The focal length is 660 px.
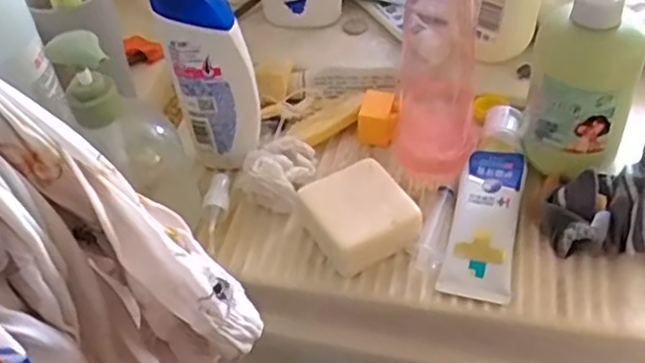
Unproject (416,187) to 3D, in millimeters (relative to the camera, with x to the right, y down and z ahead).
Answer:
(73, 5, 517)

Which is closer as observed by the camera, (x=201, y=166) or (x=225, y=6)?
(x=225, y=6)

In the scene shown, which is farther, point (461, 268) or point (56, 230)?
point (461, 268)

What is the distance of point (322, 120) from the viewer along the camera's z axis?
0.560 meters

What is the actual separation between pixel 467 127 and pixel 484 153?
3.7 cm

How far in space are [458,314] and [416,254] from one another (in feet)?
0.164

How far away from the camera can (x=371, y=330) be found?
1.535 feet

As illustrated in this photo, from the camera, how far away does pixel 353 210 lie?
45.8 centimetres

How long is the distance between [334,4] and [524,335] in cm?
34.5

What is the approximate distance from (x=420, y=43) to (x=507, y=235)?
0.651ft

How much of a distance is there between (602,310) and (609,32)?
179 mm

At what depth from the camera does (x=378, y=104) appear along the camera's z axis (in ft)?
1.737

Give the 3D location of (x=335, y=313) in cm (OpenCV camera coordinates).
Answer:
(0.9, 9.3, 46.8)

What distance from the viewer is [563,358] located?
1.454ft

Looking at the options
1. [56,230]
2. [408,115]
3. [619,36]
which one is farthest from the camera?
[408,115]

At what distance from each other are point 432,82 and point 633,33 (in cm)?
16.9

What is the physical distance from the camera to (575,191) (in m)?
0.464

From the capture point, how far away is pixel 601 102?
0.435 metres

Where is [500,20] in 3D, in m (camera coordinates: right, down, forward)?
(0.147, -0.133, 0.549)

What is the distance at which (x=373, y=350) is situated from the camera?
478mm

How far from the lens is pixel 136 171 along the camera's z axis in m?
0.472

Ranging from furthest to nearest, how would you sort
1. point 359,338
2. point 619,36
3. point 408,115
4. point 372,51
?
point 372,51 → point 408,115 → point 359,338 → point 619,36

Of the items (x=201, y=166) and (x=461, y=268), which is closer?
(x=461, y=268)
